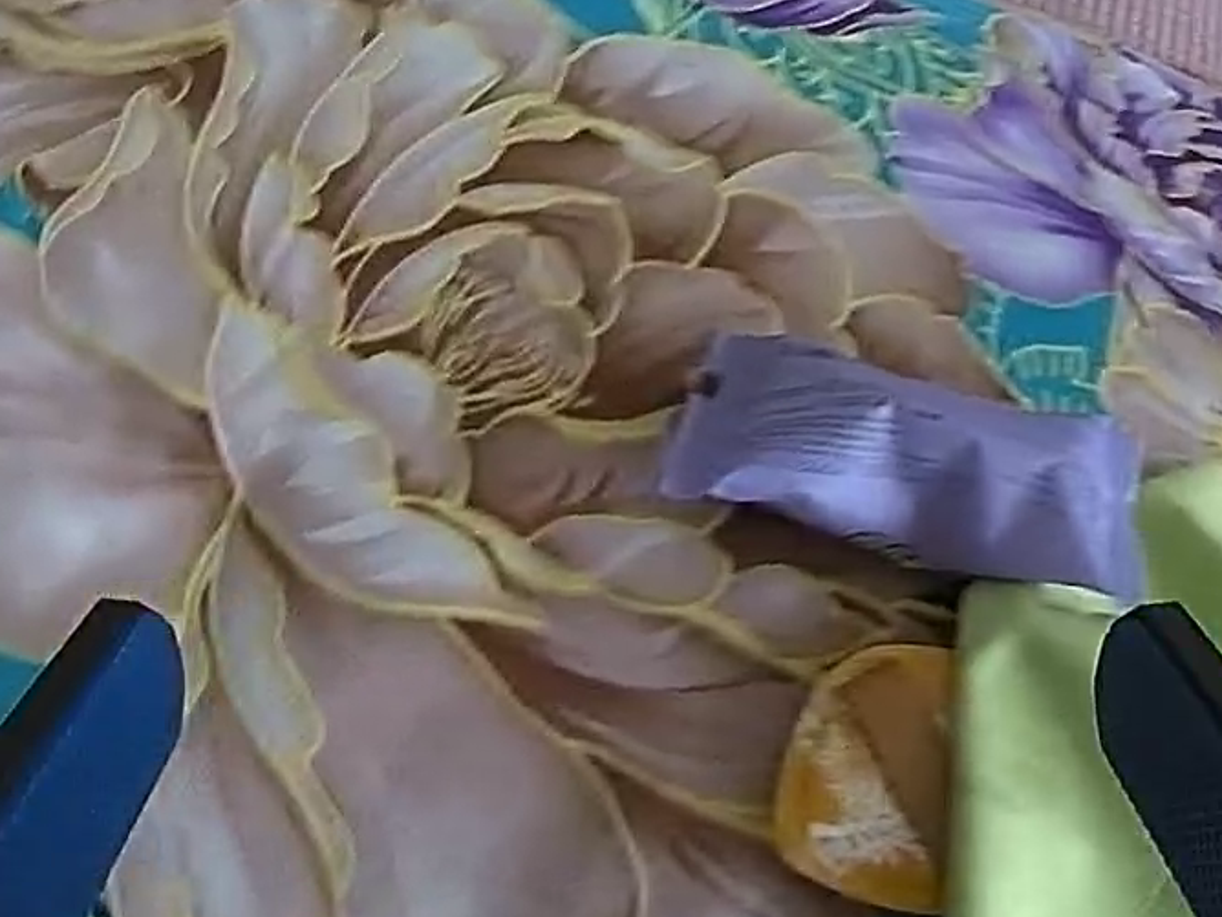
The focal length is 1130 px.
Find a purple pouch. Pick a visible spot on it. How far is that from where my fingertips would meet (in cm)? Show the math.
Where the fingertips would meet: at (629, 591), depth ≈ 13.1 cm
Purple pouch: at (900, 473), depth ≈ 20.8 cm
Ahead = object depth − fingertip depth = 20.8 − 13.1 = 7.7 cm
Right of the fingertips ≈ 5.1 cm
Down from the fingertips ≈ -0.2 cm
Total distance = √(ahead² + right² + down²) = √(7.7² + 5.1² + (-0.2)²) = 9.2 cm
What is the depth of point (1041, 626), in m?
0.191
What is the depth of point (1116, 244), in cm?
29.6
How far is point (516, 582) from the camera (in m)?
0.218
